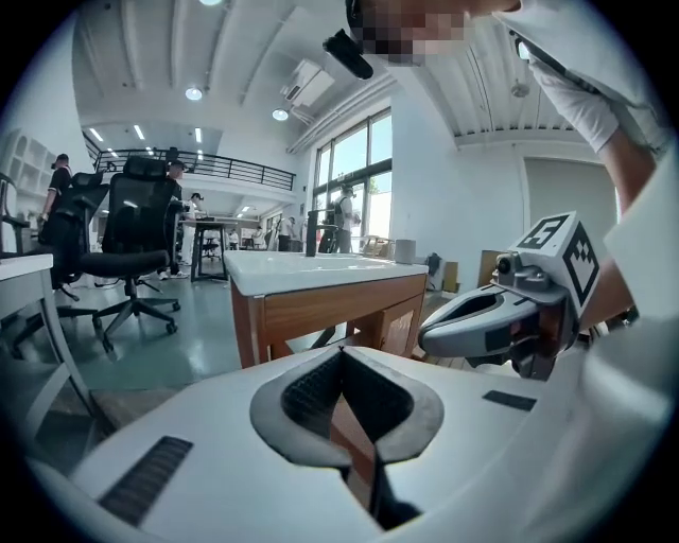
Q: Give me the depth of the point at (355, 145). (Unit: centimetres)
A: Somewhere near 435.6cm.
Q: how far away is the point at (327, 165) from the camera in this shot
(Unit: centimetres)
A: That's 544.3cm.
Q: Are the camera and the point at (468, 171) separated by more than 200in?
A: Nope.
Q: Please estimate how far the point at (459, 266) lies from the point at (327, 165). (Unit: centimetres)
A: My estimate is 549.8cm.
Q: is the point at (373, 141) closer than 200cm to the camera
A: Nope.
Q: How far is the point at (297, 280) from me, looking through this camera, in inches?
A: About 9.5in.
